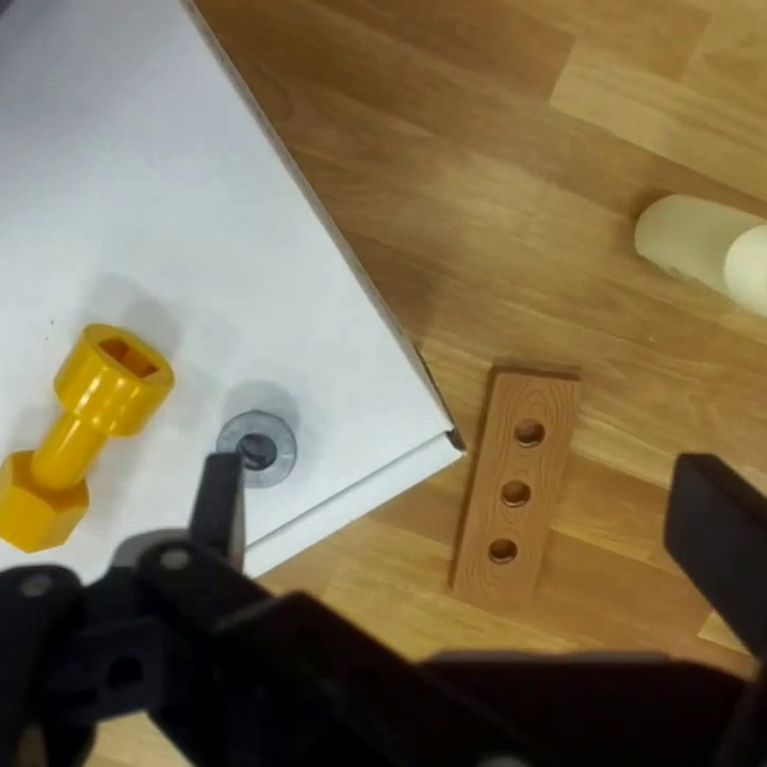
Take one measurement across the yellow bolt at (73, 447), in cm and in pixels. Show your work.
Real size: about 7.2 cm
Edge pixels: (14, 545), (139, 339)
Apparent size = sqrt((139 - 14)^2 + (545 - 339)^2) = 241 px
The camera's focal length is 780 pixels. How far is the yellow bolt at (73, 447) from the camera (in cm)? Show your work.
Depth = focal length * real size / apparent size = 780 * 7.2 / 241 = 23.3 cm
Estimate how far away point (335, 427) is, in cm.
24.5
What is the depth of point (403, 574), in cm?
38.9
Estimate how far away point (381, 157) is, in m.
0.326
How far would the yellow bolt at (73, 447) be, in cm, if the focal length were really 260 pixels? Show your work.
Depth = focal length * real size / apparent size = 260 * 7.2 / 241 = 7.8 cm
